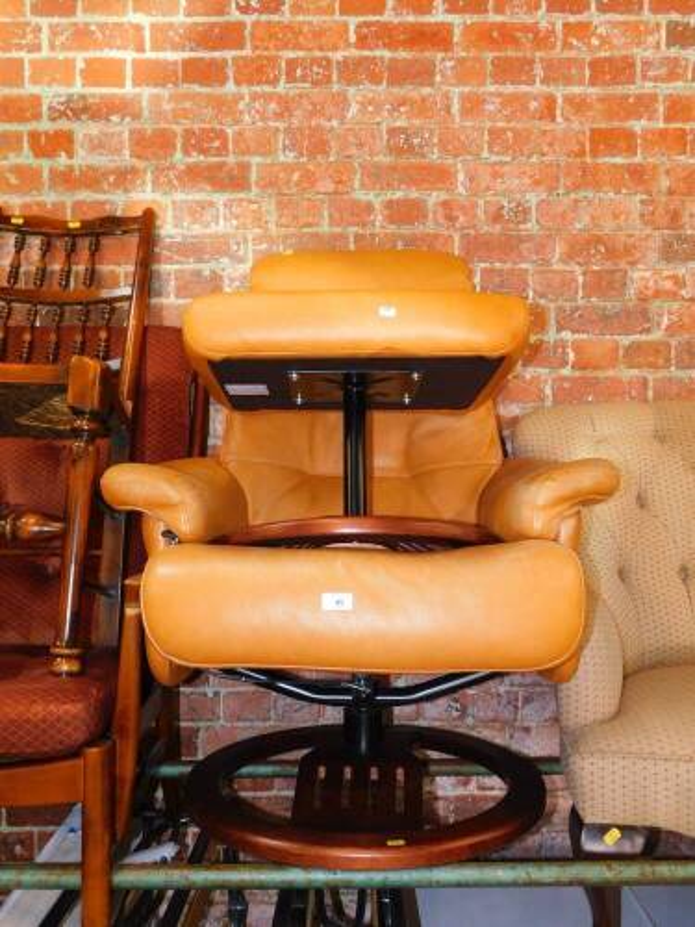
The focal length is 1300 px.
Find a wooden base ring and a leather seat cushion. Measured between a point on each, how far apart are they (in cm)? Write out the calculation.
Wooden base ring: pixel (360, 800), depth ≈ 190.6 cm
Leather seat cushion: pixel (366, 609), depth ≈ 172.4 cm
Difference across the image ≈ 29.9 cm
Depth difference = 190.6 - 172.4 = 18.2 cm
Straight-line distance = sqrt(difference across the image^2 + depth difference^2) = sqrt(29.9^2 + 18.2^2) = 35.0 cm
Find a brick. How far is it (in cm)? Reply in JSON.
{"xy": [297, 106], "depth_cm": 265.2}
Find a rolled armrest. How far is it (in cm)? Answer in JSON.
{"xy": [180, 495], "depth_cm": 189.5}
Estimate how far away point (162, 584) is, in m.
1.747
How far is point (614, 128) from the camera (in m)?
2.662
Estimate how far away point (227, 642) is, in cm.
173.9
